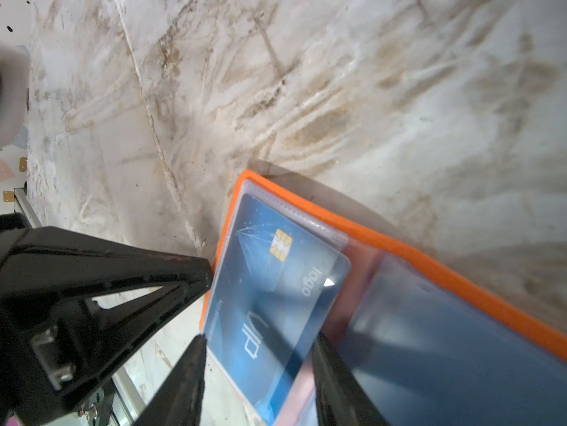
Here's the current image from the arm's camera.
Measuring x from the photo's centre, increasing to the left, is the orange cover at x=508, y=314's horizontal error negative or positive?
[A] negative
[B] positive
[A]
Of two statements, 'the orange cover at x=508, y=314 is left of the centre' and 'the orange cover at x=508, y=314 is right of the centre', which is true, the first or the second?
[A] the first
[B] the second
[B]
